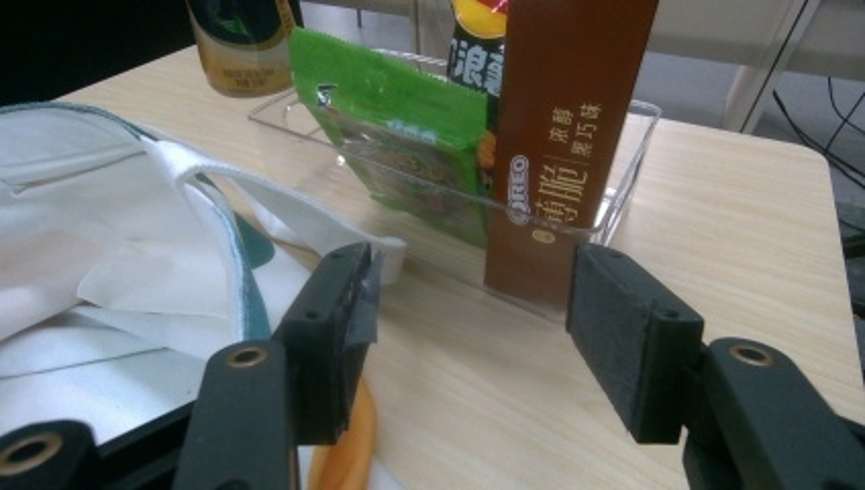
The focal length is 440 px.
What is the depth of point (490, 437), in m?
0.22
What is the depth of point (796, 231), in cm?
32.6
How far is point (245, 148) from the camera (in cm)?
44.0
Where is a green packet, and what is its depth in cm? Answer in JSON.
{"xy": [400, 119], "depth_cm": 21.0}
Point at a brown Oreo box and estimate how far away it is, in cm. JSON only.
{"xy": [574, 41], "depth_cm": 16.7}
